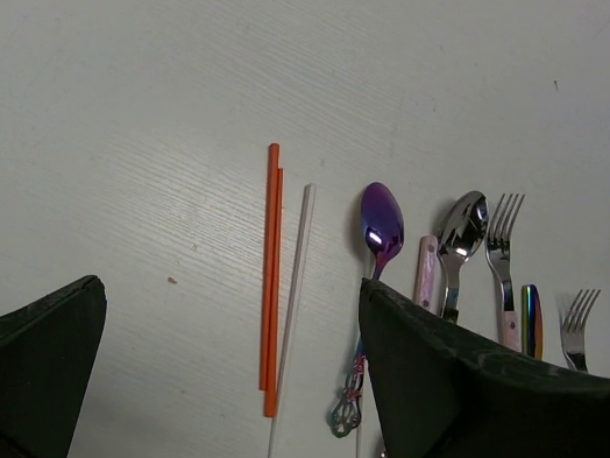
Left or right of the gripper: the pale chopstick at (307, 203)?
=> Right.
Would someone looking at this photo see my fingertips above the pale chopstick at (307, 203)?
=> No.
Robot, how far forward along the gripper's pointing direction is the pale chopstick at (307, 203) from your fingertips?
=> 16.8 centimeters.
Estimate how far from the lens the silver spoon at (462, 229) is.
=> 36.7 centimeters.
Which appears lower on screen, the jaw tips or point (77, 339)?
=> Point (77, 339).
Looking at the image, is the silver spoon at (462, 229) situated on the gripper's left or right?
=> Right.
